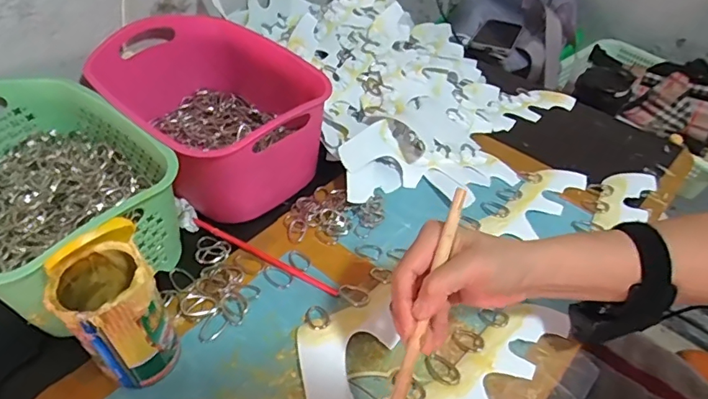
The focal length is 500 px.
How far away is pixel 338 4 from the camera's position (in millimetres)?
709

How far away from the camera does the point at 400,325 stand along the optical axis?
35.9 cm

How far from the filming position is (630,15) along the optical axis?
1.008 m

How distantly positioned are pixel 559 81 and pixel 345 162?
2.127 ft

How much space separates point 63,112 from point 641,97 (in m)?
1.045

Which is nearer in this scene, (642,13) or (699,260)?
(699,260)

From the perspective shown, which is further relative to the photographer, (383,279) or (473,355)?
(383,279)

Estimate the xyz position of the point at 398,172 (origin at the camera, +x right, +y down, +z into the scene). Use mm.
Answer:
(55, -34, 619)

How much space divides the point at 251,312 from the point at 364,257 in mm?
131

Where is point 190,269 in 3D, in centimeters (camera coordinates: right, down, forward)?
(-16.9, 7.2, 51.1)

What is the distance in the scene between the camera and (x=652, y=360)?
1.761ft

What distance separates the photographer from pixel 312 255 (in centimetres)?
52.8

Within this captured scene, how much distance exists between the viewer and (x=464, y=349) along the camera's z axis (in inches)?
17.89

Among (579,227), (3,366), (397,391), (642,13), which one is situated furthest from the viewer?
(642,13)

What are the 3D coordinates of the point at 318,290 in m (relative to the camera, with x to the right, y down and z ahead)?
(-0.035, 0.091, 0.494)

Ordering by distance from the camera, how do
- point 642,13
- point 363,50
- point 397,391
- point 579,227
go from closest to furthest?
point 397,391, point 579,227, point 363,50, point 642,13

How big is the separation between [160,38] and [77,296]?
15.22 inches

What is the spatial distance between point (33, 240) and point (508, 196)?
1.655 feet

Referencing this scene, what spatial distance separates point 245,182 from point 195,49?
250mm

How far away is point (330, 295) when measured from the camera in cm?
48.9

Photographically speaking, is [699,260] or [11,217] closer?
[699,260]

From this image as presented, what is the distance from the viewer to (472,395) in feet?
1.382

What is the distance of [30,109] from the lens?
0.558 metres
